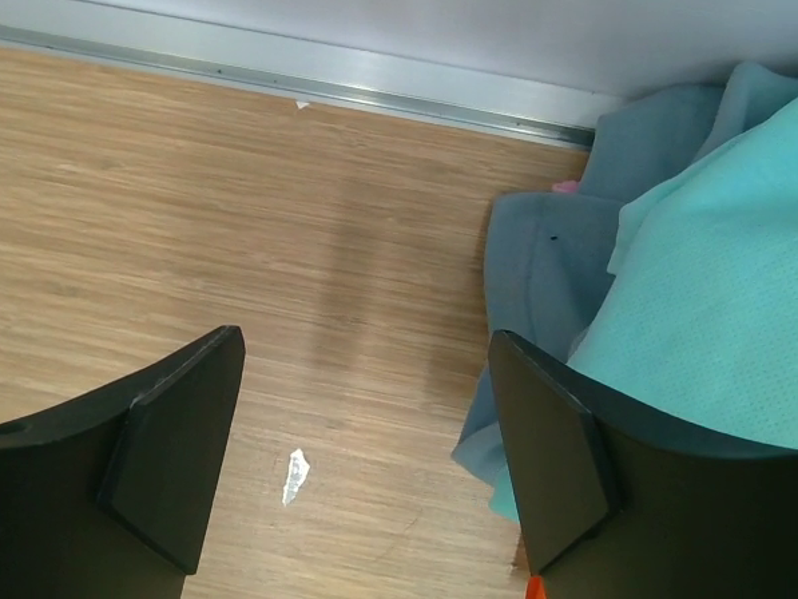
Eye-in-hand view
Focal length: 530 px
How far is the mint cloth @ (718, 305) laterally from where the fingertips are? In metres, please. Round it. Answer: Right: 0.10 metres
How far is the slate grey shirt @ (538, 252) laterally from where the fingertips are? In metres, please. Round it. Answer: Right: 0.08 metres
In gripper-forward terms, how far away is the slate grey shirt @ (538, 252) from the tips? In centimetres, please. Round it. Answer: About 8 centimetres
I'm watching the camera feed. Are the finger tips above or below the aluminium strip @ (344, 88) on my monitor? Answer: Below
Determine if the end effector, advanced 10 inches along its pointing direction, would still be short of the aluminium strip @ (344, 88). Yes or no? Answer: No
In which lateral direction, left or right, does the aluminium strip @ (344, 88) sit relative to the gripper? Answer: Left
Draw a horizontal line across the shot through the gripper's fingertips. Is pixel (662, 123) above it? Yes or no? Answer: Yes
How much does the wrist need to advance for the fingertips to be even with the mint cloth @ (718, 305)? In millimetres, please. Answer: About 9 millimetres
